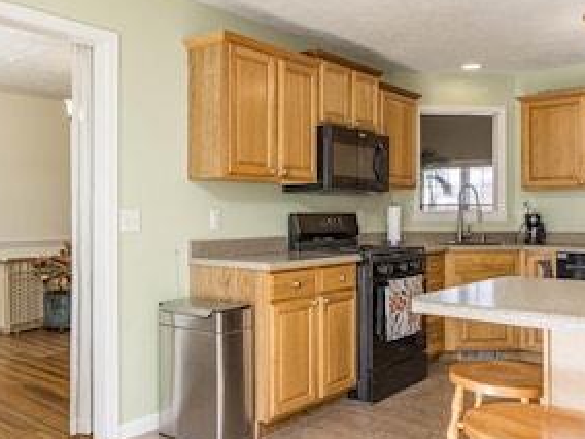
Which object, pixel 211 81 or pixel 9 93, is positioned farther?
pixel 9 93

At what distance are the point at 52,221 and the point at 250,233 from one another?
337 centimetres

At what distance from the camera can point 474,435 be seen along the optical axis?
1704 mm

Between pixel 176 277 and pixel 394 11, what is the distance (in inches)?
83.0

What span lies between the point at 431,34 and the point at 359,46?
0.58m

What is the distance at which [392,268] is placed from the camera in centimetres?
417

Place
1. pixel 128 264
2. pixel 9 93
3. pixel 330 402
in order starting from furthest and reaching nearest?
1. pixel 9 93
2. pixel 330 402
3. pixel 128 264

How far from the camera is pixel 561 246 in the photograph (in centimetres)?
504

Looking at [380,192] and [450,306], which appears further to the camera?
[380,192]

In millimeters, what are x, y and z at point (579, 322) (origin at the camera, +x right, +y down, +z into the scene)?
(718, 255, 1608)

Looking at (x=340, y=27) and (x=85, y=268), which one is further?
(x=340, y=27)

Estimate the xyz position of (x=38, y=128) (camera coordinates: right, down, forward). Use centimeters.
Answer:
(-266, -95, 645)

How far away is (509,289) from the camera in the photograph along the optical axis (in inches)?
86.0

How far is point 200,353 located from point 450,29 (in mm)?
2747

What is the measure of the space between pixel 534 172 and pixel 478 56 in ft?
3.77

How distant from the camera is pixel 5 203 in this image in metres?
6.19

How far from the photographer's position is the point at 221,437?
10.4 ft

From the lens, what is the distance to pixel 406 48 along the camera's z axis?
189 inches

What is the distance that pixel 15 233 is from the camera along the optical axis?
627 cm

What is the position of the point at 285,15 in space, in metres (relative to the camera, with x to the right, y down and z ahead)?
(-0.05, -1.31, 3.97)

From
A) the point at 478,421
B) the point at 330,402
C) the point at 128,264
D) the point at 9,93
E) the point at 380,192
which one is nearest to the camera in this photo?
the point at 478,421

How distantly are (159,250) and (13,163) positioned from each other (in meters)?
3.52

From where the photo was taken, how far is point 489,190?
5.71 metres
